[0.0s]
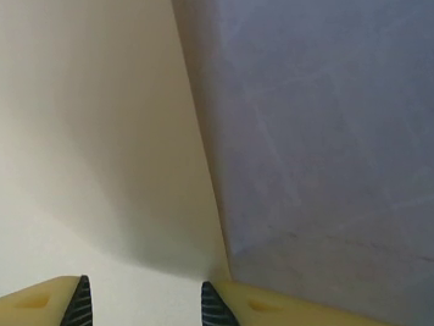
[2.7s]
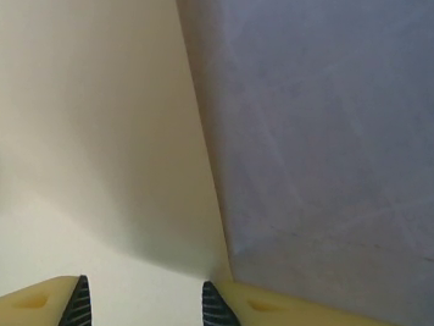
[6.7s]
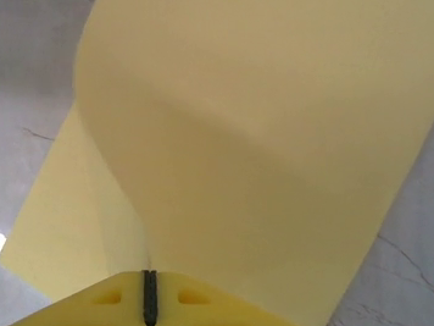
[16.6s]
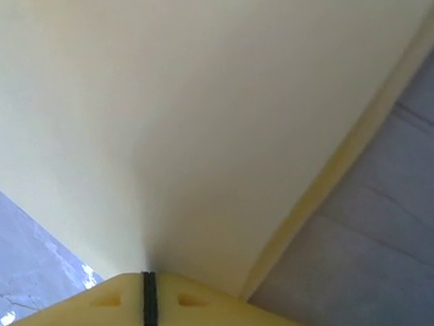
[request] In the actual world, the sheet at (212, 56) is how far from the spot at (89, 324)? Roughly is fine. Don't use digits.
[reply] Four centimetres.
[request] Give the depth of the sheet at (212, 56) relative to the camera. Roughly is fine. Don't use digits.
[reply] Six centimetres.
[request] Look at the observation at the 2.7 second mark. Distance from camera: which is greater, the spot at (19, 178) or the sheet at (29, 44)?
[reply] The spot at (19, 178).
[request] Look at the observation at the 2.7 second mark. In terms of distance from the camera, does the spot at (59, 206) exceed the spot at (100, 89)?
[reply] Yes.
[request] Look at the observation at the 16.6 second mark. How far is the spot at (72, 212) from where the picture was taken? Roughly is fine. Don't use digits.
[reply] Ten centimetres.
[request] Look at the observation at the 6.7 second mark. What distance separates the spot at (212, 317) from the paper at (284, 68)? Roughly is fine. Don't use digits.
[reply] Nine centimetres.
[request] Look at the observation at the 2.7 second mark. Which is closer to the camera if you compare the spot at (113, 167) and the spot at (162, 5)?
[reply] The spot at (162, 5).
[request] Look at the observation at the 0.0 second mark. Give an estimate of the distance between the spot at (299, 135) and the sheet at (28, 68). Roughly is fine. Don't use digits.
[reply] Five centimetres.
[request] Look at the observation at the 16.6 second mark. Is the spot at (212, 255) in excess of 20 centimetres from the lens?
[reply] No.
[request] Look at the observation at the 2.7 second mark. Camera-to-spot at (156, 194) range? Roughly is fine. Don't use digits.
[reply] Nine centimetres.
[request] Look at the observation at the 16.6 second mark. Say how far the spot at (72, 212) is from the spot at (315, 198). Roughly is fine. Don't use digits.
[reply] Six centimetres.
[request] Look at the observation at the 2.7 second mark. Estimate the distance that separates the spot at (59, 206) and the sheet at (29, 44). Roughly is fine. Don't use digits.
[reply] Four centimetres.
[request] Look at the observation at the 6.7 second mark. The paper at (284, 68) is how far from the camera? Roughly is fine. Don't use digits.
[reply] Fourteen centimetres.
